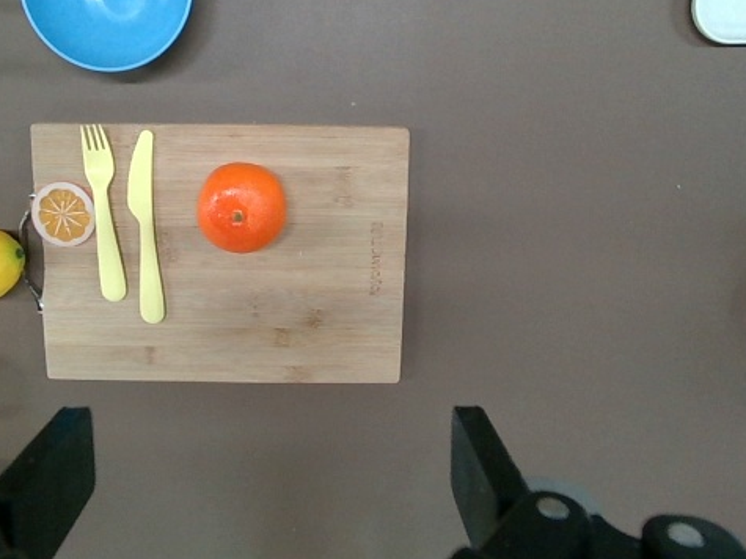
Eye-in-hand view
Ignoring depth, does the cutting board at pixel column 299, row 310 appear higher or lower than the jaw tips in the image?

In the image, the cutting board at pixel column 299, row 310 appears higher than the jaw tips.

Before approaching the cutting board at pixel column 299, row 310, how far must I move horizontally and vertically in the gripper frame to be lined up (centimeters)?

To center the cutting board at pixel column 299, row 310 on the tool axis, the gripper moves 0.3 cm to the left and 8.0 cm down.

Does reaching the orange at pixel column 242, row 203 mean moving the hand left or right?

To line up with the orange at pixel column 242, row 203, the gripper must shift left.

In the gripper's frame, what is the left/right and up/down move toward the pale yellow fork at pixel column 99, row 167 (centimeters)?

The alignment correction needed for the pale yellow fork at pixel column 99, row 167 in gripper coordinates is 17.4 cm to the left and 5.0 cm up.

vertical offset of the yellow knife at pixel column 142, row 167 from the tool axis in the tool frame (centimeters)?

The up/down offset of the yellow knife at pixel column 142, row 167 from the tool axis, in the tool frame, is 5.0 cm up.

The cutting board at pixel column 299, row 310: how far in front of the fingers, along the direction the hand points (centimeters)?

The gripper's remaining advance to be level with the cutting board at pixel column 299, row 310 is 38.3 cm.

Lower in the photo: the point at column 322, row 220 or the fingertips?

The fingertips are lower in the photo.

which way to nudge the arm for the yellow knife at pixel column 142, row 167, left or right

From the hand's current position, the yellow knife at pixel column 142, row 167 is to the left.

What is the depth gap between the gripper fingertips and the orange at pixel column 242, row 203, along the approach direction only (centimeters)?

Along the tool axis, the orange at pixel column 242, row 203 sits beyond the tool tip by 31.9 cm.

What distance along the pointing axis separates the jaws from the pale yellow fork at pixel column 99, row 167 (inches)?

The forward offset of the pale yellow fork at pixel column 99, row 167 from the gripper's fingertips along the tool axis is 14.4 in.

